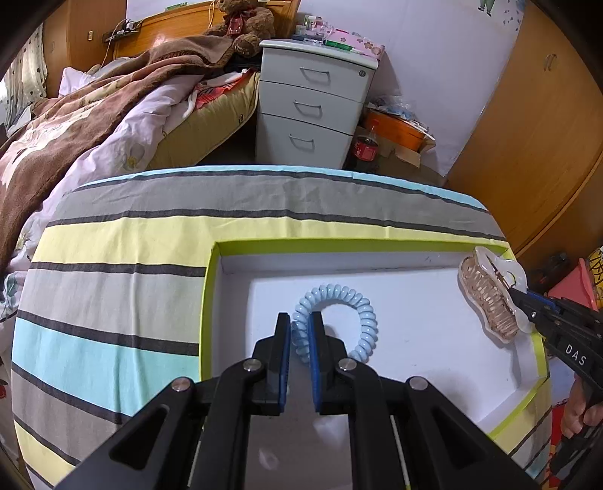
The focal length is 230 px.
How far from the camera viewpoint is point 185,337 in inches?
4.71

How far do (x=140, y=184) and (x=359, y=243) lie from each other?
7.98 inches

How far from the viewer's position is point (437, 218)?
0.710ft

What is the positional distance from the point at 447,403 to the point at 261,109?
3.111 ft

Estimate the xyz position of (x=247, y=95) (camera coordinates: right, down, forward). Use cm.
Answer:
(-18.1, -58.6, 66.2)

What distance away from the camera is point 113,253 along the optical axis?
0.137 m

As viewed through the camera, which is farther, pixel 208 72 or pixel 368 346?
pixel 208 72

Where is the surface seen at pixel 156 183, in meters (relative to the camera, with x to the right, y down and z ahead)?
(-0.133, -0.071, 0.180)

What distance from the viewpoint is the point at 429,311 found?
0.497ft

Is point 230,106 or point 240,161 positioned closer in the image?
point 230,106

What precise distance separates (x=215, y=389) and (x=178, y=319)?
7.4 centimetres

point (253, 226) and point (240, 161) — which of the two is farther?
point (240, 161)

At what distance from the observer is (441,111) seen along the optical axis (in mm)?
852

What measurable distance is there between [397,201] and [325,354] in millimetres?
186

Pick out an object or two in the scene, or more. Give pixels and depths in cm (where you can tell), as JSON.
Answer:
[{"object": "striped bench", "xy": [112, 271], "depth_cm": 12.9}, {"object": "blue coil tie", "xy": [335, 320]}, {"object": "green-rimmed tray", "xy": [211, 301], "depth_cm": 10.9}]

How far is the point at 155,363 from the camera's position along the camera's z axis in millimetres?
107

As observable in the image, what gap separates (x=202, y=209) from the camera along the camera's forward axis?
0.560 feet

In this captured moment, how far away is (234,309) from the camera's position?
131 mm
